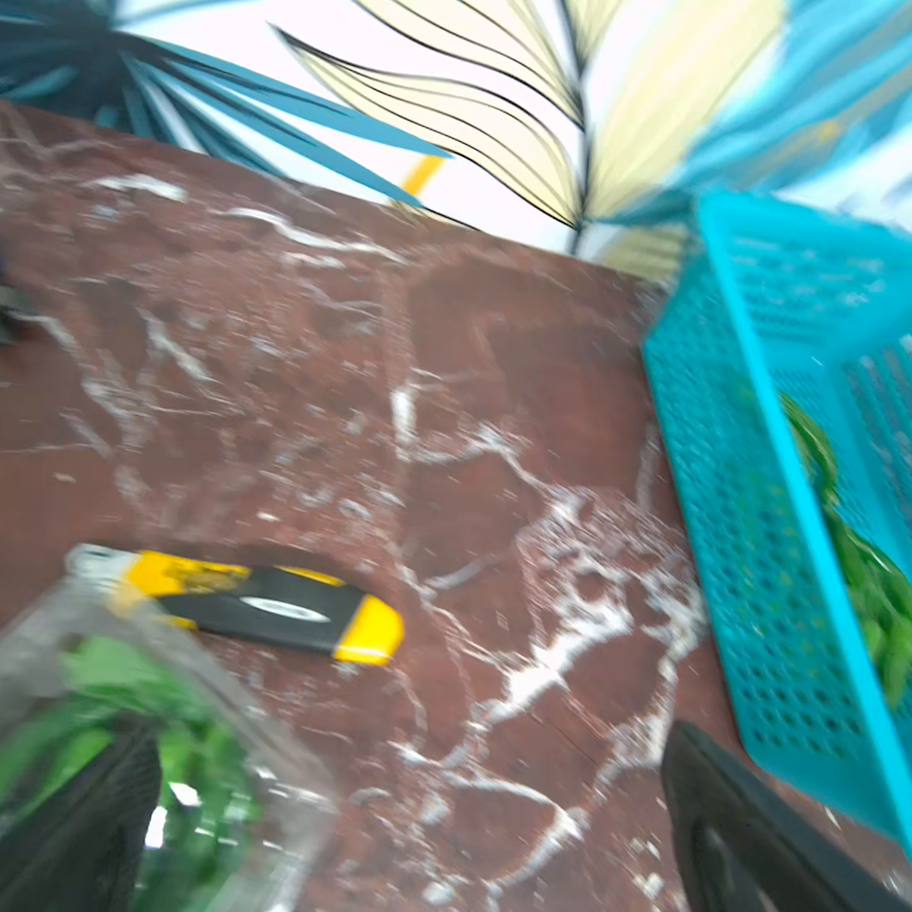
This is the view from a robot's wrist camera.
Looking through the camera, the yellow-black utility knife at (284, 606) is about 24.5 cm away.
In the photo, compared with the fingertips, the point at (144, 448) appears higher.
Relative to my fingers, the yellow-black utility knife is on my left.
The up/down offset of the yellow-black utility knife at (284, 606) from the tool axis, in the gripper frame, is 8.3 cm down.
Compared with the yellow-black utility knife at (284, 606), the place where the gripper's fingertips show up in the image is lower.
